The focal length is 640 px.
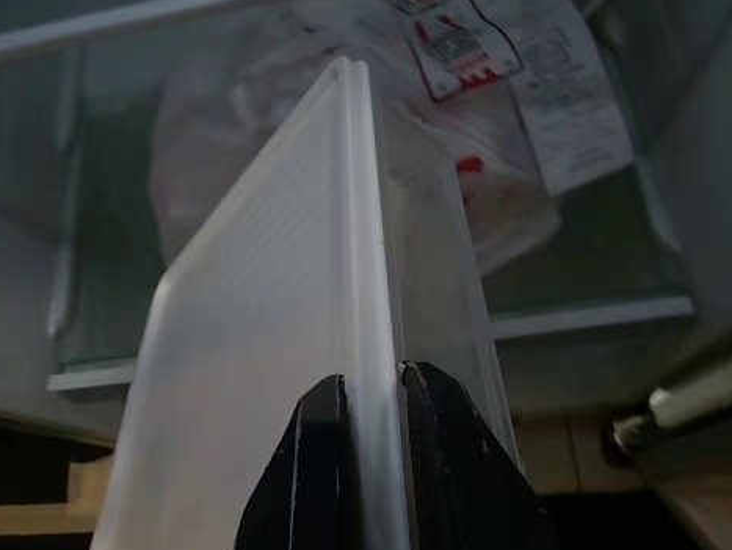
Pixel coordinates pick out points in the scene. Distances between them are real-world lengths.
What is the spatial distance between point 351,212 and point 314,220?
0.03 m

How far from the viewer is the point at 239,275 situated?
0.650 feet

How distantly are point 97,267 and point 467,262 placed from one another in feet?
1.16

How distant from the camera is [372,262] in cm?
11.8

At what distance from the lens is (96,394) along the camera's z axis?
0.45 m

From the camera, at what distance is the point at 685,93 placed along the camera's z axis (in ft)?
1.20

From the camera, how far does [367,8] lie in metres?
0.37

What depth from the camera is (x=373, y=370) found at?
10.4 centimetres

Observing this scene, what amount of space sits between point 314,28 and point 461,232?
208 millimetres

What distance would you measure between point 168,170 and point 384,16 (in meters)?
0.16

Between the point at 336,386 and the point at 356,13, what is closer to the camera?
the point at 336,386

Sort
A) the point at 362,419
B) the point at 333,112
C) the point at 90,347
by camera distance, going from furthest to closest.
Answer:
the point at 90,347 > the point at 333,112 > the point at 362,419

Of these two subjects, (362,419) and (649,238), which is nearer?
(362,419)

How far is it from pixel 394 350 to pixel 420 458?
2.4 centimetres

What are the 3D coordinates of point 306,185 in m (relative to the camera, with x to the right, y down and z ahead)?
(-0.016, -0.024, 0.170)

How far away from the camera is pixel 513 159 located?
360 millimetres

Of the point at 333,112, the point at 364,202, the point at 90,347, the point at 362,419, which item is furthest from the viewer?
the point at 90,347

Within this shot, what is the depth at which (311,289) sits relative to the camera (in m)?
0.15

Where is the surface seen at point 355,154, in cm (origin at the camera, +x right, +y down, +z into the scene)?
(-0.3, -2.8, 14.6)

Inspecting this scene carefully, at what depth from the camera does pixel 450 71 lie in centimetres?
35.9

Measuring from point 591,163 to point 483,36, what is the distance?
0.10m

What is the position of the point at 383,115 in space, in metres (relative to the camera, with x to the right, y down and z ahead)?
(0.004, -0.042, 0.168)

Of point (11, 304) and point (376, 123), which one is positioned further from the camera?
point (11, 304)
